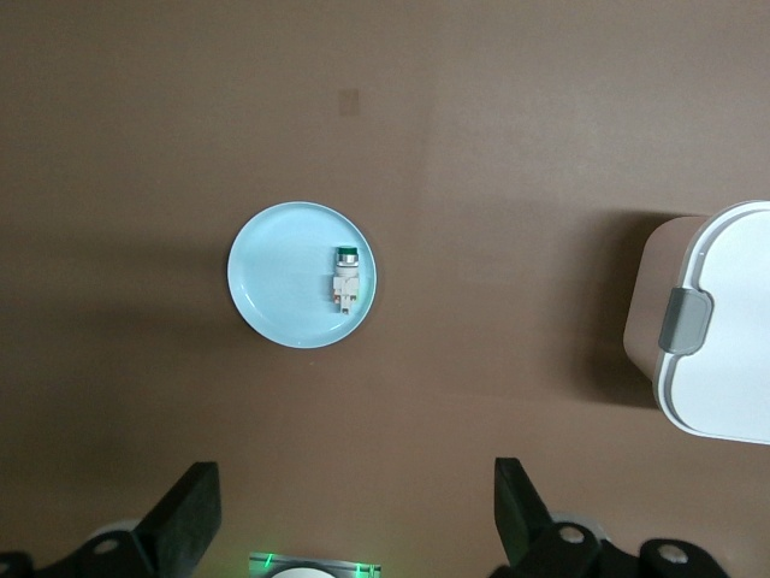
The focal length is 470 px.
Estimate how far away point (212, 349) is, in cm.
62.1
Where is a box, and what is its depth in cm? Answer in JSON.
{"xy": [723, 325], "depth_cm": 44.3}
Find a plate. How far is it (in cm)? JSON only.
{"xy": [277, 289], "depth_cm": 59.6}
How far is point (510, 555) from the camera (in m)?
0.128
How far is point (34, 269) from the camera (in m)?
0.598
